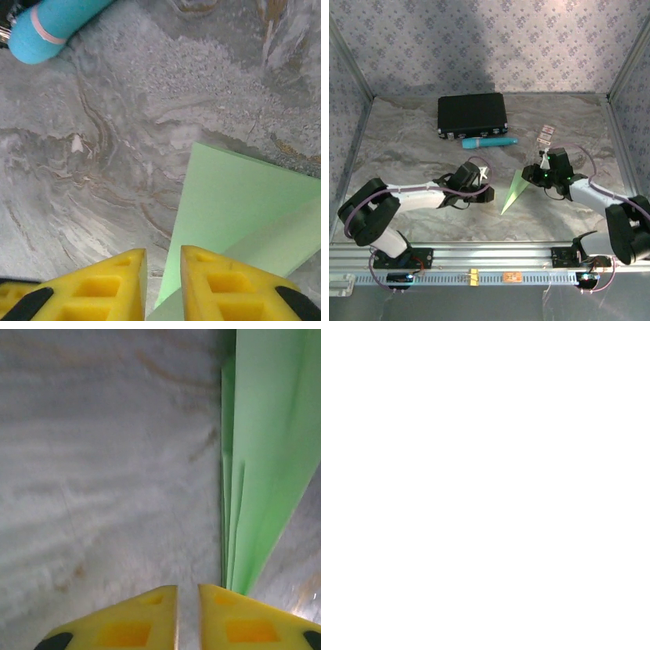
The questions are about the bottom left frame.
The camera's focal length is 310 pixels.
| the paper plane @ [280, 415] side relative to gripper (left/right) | right |
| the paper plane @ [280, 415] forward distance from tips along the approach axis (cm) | 10.4 |
